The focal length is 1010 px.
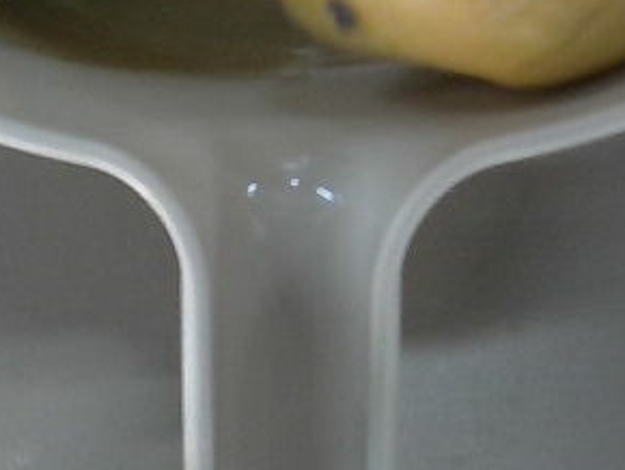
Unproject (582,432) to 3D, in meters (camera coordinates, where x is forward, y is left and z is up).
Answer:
(0.223, -0.059, -0.043)

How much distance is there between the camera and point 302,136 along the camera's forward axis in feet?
0.50

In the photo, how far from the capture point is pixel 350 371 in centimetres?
14.9

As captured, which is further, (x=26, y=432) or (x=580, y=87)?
(x=26, y=432)

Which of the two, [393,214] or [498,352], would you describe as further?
[498,352]

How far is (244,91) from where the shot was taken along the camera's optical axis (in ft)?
0.58

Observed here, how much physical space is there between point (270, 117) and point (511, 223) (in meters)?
0.07

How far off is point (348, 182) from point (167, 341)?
0.272ft

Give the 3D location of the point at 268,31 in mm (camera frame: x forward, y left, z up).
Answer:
(192, 8, 38)

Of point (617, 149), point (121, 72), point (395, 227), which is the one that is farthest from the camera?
point (617, 149)

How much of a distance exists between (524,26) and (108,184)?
3.83 inches

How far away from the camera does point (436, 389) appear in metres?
0.22

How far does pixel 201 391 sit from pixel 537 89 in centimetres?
6.8

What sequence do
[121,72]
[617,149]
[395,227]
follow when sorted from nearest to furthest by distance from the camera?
[395,227] → [121,72] → [617,149]

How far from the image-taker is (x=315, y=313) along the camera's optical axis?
15.1 cm

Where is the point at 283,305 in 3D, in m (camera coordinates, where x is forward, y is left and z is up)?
(0.151, 0.004, -0.011)

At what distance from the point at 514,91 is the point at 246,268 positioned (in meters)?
0.05

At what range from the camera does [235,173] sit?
0.494 feet

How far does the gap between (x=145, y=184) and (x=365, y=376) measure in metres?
0.04

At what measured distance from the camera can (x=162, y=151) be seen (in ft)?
0.48

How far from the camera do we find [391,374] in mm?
148

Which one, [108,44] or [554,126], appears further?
[108,44]

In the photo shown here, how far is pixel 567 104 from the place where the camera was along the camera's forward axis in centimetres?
15.1
